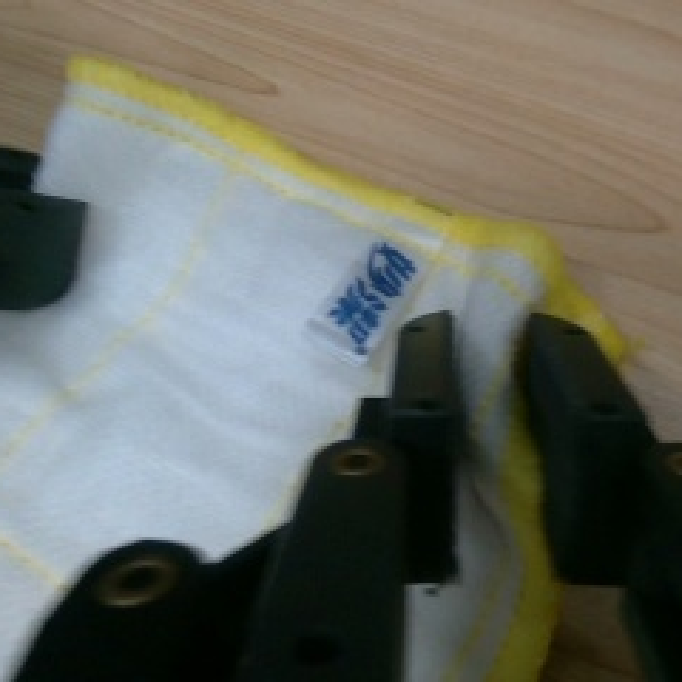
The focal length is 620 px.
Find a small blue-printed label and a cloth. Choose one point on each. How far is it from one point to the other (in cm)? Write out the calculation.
Small blue-printed label: at (350, 322), depth ≈ 10.1 cm
Cloth: at (103, 419), depth ≈ 10.3 cm
Gap across the image ≈ 4.5 cm
Depth gap = 10.3 − 10.1 = 0.2 cm
Straight-line distance = √(gap across the image² + depth gap²) = √(4.5² + 0.2²) = 4.5 cm
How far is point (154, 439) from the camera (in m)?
0.100
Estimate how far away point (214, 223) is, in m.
0.114
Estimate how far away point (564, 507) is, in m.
0.075
